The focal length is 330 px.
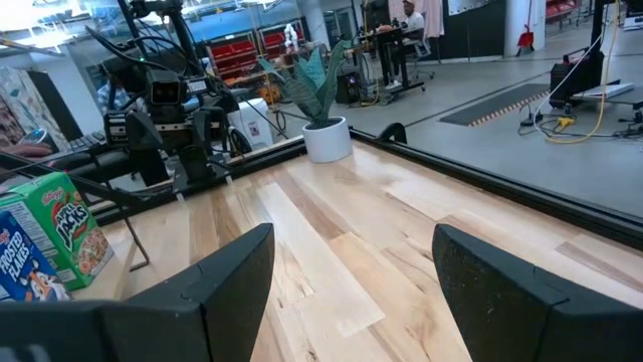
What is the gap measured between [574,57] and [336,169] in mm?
3500

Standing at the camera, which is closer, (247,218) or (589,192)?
(247,218)

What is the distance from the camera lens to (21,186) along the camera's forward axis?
35.8 centimetres

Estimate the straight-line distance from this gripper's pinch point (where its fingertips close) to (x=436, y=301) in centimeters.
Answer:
22.5

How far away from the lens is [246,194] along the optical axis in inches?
25.30

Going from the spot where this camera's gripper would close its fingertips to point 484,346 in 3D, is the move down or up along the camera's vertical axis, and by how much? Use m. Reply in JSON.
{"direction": "down", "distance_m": 0.021}

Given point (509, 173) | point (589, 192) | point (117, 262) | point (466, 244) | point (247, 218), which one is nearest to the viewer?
point (466, 244)

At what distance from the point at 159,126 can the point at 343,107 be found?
546.0 cm

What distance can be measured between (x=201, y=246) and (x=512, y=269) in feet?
1.594

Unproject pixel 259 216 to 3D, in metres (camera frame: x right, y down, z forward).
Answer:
(-0.109, 0.055, 0.539)

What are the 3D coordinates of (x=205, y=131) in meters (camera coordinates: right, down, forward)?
(-0.208, -0.090, 0.563)

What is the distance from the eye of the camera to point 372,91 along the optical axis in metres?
5.824

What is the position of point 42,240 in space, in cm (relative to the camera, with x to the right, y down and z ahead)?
(-29.9, 6.0, 34.0)

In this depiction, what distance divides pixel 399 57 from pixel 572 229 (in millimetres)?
5634

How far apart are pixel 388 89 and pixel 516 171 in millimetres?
3598

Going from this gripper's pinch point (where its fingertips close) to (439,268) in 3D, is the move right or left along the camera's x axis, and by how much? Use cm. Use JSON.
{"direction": "right", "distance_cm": 2.5}

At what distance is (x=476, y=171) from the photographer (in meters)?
0.472

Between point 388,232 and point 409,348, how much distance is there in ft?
0.551

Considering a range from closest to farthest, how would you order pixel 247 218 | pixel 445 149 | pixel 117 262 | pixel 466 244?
1. pixel 466 244
2. pixel 117 262
3. pixel 247 218
4. pixel 445 149

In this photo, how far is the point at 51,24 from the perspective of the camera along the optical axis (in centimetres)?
402.2

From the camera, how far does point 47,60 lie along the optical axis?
4138mm

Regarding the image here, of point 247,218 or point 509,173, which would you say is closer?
point 247,218

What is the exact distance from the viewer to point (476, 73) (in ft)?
18.384

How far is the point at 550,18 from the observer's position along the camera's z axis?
6.196 meters

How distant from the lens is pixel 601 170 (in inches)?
82.78

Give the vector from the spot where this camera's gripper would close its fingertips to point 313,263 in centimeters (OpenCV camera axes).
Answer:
(-2.5, 7.7, 27.9)

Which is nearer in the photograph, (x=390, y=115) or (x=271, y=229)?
(x=271, y=229)
